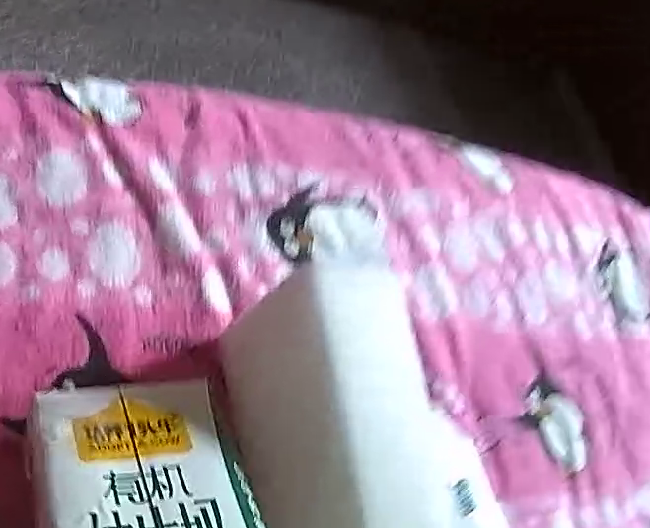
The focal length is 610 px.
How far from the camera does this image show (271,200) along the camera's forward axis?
0.760 feet

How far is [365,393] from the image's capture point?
0.142 metres

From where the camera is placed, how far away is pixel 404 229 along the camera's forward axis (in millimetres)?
256

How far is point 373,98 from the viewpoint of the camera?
45.69 inches

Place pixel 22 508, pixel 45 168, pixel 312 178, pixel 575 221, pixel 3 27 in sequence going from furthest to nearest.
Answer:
pixel 3 27 > pixel 575 221 > pixel 312 178 > pixel 45 168 > pixel 22 508

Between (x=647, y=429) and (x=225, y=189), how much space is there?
0.790ft

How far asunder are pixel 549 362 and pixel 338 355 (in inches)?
6.23

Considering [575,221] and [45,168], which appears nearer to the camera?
[45,168]

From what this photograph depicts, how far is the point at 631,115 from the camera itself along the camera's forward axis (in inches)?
52.30

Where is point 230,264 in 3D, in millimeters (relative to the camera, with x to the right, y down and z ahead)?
(-33, 0, 210)

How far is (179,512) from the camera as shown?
0.398 feet

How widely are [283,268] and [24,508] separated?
0.120 metres

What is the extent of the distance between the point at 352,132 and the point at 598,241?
6.22 inches

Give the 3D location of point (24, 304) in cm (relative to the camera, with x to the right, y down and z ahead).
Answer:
(-9.1, 1.0, 17.0)

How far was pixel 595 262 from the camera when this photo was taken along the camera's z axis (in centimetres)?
31.6

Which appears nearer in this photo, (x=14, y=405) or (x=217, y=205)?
(x=14, y=405)

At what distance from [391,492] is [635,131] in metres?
1.460

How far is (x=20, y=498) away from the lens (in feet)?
0.473

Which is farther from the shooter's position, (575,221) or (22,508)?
(575,221)

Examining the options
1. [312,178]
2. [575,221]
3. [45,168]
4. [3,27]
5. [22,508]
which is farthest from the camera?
[3,27]

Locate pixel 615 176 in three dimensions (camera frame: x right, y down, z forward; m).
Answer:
(0.726, -0.250, 1.388)

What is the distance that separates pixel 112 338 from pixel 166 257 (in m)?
0.035

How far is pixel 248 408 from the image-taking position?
0.173 metres
